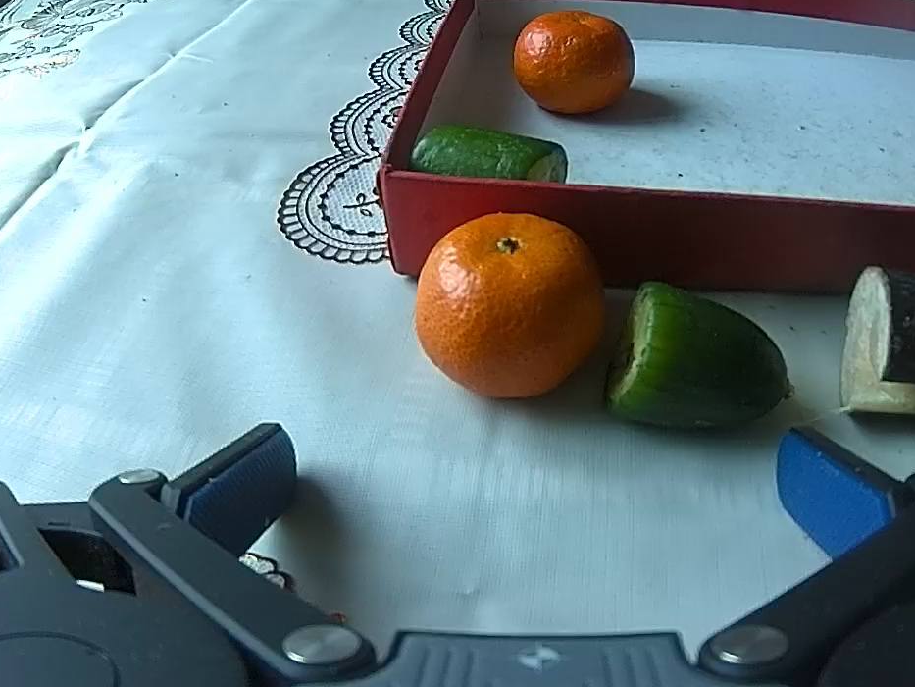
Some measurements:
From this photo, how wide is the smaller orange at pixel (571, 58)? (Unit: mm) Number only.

44

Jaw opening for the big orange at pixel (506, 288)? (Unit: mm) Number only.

40

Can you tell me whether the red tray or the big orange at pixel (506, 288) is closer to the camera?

big orange

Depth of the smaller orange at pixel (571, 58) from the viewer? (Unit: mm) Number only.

252

